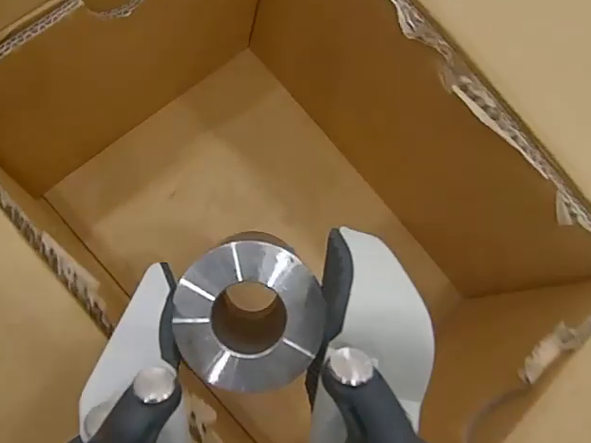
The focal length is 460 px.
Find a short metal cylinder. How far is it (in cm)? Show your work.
Position in the image: (252, 375)
Edge pixels: (248, 238), (248, 393)
Apparent size = 393 − 238 = 155 px
Real size ≈ 3.8 cm
Distance = focal length × real size ÷ apparent size = 460 × 3.8 ÷ 155 = 11.3 cm
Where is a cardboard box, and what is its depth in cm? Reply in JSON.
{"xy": [383, 59], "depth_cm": 29.3}
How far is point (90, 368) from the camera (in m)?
0.186
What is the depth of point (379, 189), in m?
0.391
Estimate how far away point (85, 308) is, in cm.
19.2
